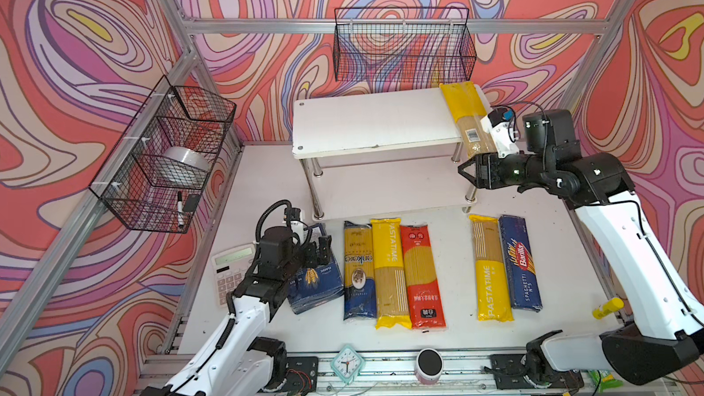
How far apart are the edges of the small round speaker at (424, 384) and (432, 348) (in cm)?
7.1
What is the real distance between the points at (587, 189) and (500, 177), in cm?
17.2
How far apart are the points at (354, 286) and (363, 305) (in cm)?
5.5
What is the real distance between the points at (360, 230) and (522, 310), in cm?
48.3
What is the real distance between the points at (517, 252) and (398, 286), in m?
0.350
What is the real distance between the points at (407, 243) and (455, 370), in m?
0.334
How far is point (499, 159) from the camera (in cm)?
59.9
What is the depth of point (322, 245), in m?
0.777
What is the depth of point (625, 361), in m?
0.441
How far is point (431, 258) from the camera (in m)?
0.932
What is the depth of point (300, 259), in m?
0.737
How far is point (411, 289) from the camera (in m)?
0.862
